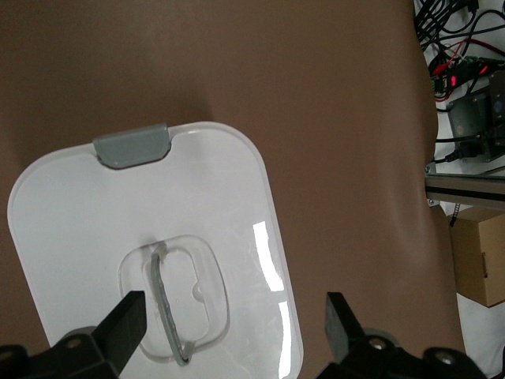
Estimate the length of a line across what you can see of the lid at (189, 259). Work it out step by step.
Actual size ≈ 23.5 cm
Opposite edges: (31, 291), (280, 241)
Apparent size = √((280 − 31)² + (291 − 241)²) = 254 px
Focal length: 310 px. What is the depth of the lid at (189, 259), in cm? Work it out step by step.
Distance = focal length × actual size / apparent size = 310 × 23.5 / 254 = 28.7 cm
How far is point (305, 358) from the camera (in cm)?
52.3
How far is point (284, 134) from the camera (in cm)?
47.5
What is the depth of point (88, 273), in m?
0.276
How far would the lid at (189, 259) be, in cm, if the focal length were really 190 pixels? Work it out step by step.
Distance = focal length × actual size / apparent size = 190 × 23.5 / 254 = 17.6 cm
